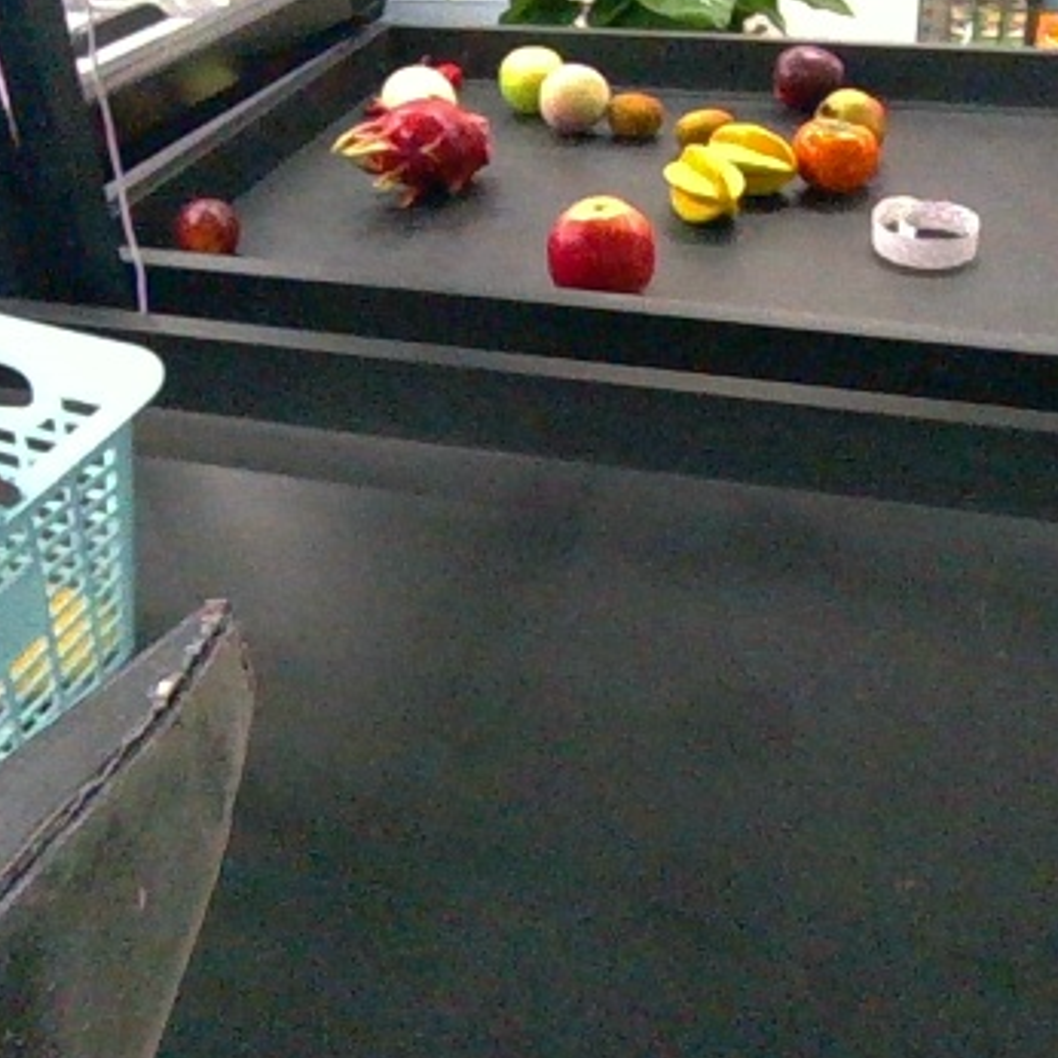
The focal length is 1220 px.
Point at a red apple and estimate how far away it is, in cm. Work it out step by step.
Location: (603, 236)
Edge pixels: (548, 244), (652, 244)
Span in pixels = 652 − 548 = 104 px
Physical span ≈ 9.2 cm
Distance from the camera = focal length × physical span ÷ span in pixels = 1220 × 9.2 ÷ 104 = 107.9 cm
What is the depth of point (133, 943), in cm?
8.1
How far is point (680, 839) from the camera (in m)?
0.592
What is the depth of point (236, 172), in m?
1.297
